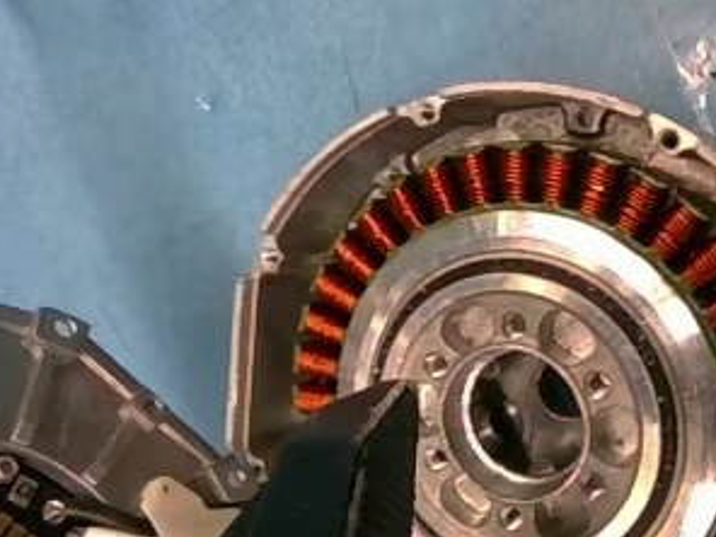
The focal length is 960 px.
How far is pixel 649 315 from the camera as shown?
13.0cm

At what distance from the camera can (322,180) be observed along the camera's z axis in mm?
151

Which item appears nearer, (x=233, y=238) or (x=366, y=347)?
(x=366, y=347)

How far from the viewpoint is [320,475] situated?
0.081 m

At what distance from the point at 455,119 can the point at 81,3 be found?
0.088 meters

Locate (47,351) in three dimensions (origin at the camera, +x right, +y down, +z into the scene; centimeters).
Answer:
(-3.9, 1.1, 13.0)

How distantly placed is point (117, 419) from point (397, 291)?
0.043 meters

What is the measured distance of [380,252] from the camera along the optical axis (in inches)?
5.86

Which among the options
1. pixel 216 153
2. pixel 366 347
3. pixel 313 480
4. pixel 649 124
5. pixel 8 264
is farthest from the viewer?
pixel 8 264

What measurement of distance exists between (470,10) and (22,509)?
97mm

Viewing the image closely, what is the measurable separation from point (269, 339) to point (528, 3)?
67mm

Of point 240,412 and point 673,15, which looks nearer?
point 673,15

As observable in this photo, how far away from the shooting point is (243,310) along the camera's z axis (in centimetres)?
15.6

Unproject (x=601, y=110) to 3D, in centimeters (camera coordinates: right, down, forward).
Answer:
(3.4, -2.2, 13.2)

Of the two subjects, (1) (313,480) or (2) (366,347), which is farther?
(2) (366,347)

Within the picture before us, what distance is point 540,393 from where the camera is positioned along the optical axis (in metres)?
0.142

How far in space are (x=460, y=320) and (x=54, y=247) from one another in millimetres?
101

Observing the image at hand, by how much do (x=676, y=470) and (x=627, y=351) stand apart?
0.059ft

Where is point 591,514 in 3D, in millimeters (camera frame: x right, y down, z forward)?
(33, 35, 134)

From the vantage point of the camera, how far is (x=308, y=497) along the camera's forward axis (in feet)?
0.257

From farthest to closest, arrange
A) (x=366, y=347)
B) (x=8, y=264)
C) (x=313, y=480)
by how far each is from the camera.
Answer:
(x=8, y=264) > (x=366, y=347) > (x=313, y=480)

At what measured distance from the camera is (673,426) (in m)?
0.129

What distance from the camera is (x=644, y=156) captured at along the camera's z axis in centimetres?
13.1
